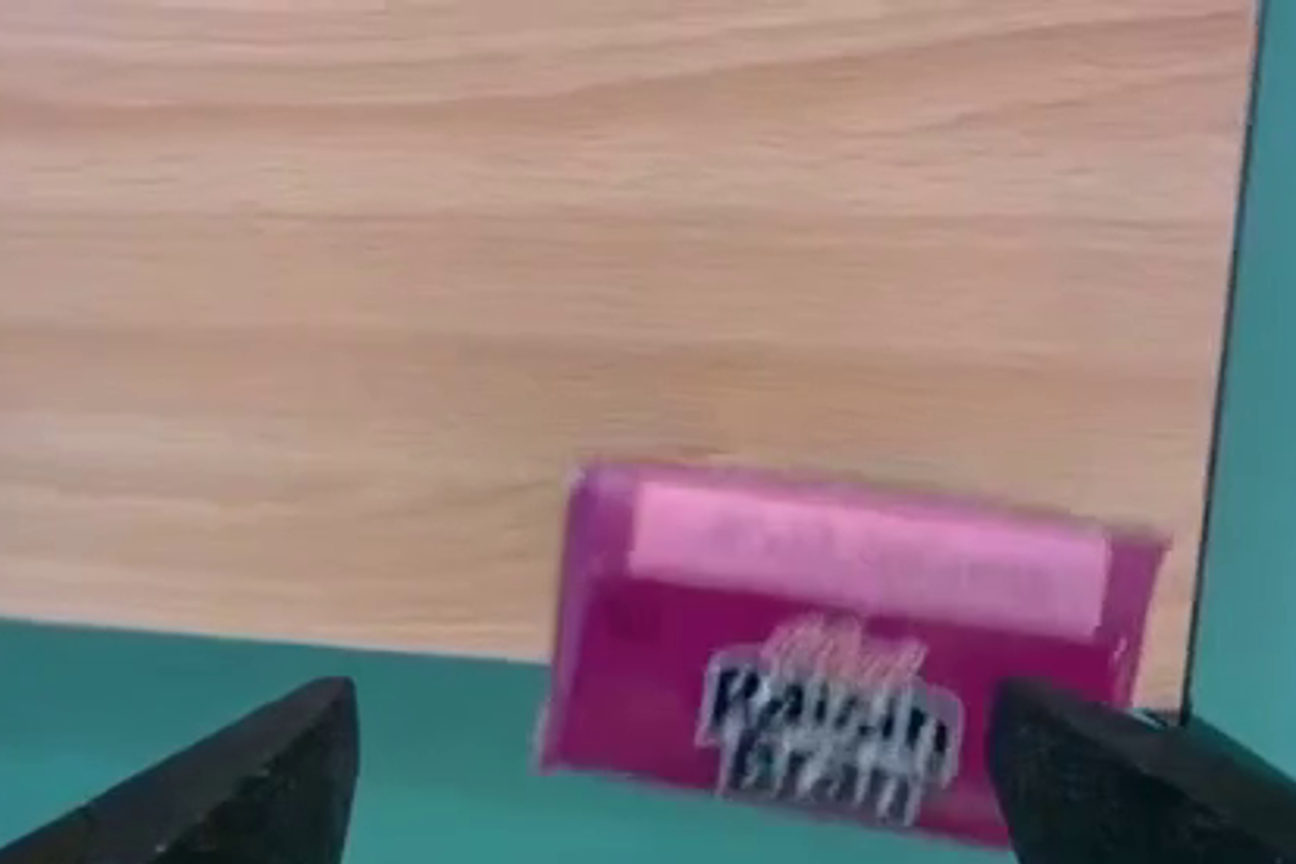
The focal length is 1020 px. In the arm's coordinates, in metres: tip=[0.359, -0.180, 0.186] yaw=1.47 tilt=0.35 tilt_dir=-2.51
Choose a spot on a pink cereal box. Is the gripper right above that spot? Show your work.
Pink cereal box: pixel (853, 652)
Going straight down, the gripper lands at: (718, 700)
Gap right in the image ≈ 0.017 m
Gap up in the image ≈ 0.006 m
Image right, in the arm's axes = (cos(yaw), sin(yaw)) = (cos(1.47), sin(1.47)) = (0.101, 0.995)
Image up, in the arm's axes = (-sin(yaw), cos(yaw)) = (-0.995, 0.101)
Move = gap right * image right + gap up * image up = 0.017 * (0.101, 0.995) + 0.006 * (-0.995, 0.101) = (-0.004, 0.018) m
Target = tip + move = (0.359, -0.180) + (-0.004, 0.018) = (0.355, -0.162) m
Length of the move = sqrt((-0.004)^2 + 0.018^2) = 0.018 m
Lined up (within 0.02 m)? 0.018 < 0.02, so yes
